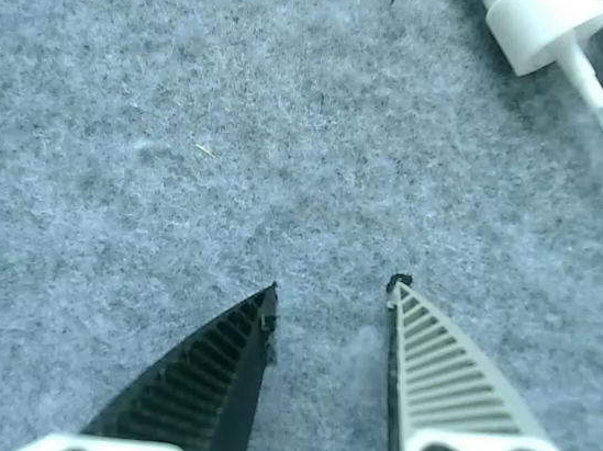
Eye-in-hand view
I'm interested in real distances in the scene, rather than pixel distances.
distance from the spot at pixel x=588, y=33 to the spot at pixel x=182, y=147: 4.2 in
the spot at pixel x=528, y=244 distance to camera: 5.1 in
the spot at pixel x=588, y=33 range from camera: 4.6 in
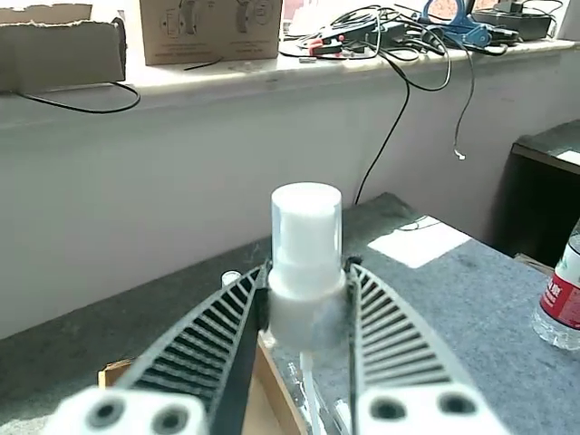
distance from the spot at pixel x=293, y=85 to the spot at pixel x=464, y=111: 20.5 in
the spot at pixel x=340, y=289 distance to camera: 4.9 in
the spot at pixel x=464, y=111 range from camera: 34.7 in
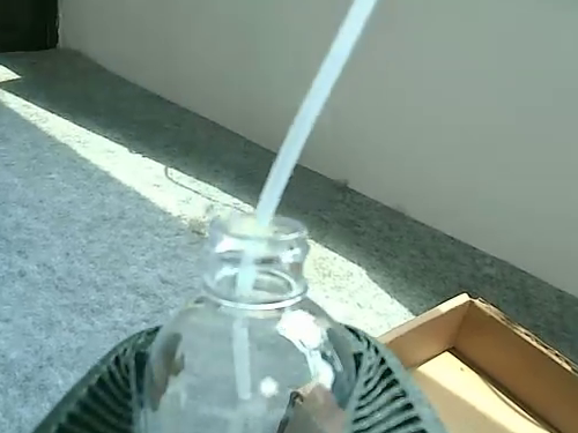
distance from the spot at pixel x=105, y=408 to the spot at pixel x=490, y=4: 16.1 in
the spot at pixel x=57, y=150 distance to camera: 18.3 in
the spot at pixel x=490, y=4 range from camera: 15.8 in
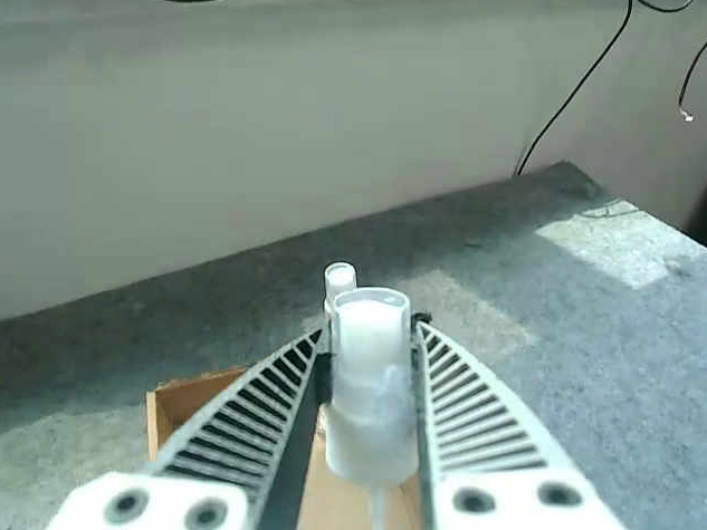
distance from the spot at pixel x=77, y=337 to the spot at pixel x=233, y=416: 14.7 in
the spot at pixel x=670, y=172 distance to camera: 36.9 in
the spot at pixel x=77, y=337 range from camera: 16.2 in
